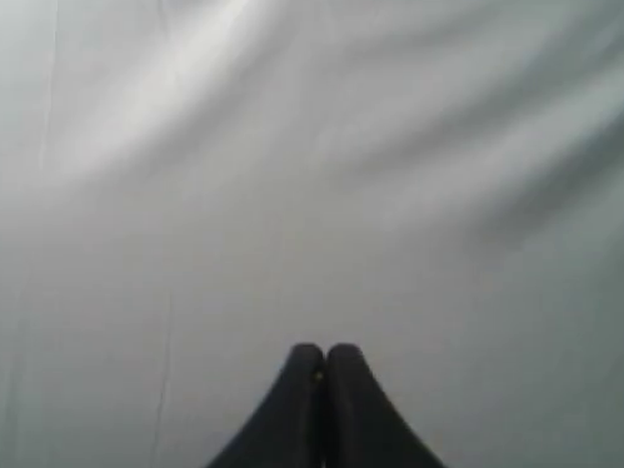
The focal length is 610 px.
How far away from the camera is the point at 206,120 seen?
32.4cm

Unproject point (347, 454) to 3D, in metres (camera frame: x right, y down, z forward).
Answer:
(0.005, 0.029, 0.080)

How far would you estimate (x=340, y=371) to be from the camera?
0.336 feet

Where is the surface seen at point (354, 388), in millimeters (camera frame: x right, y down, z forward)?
(7, 24, 97)

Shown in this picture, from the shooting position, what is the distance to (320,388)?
0.099m

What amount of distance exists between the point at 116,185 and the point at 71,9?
10.4cm

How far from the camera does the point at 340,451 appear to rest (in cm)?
8.4

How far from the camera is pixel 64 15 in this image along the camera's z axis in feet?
1.114

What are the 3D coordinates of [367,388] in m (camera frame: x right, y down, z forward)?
(0.009, 0.024, 0.097)

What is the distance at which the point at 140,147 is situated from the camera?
0.325 m

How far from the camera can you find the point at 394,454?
0.079 metres

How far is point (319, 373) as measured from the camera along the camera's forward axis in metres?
0.102

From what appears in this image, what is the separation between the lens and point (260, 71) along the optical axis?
0.327 m
